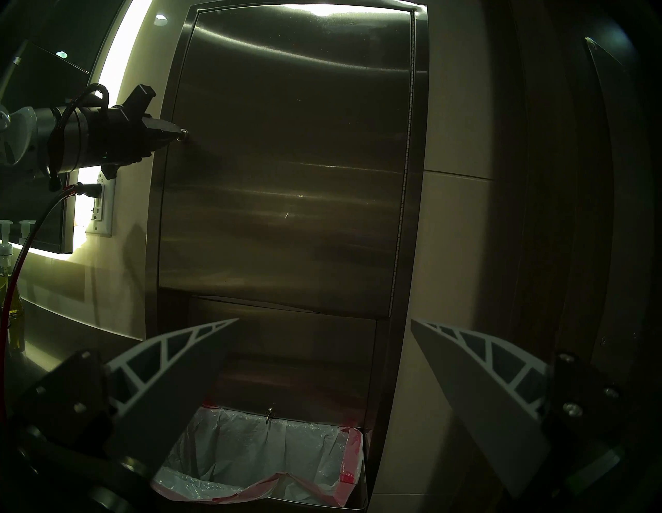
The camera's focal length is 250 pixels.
Question: Estimate depth: the surface at (258, 65). Give it in millimetres. A rough figure will do. Number only.
Answer: 365

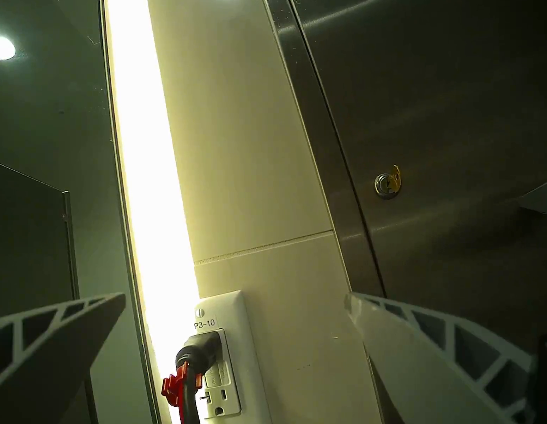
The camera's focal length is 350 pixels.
Question: Estimate depth: the surface at (503, 157). Give it in millimetres. A rough figure will do. Number only.
Answer: 304

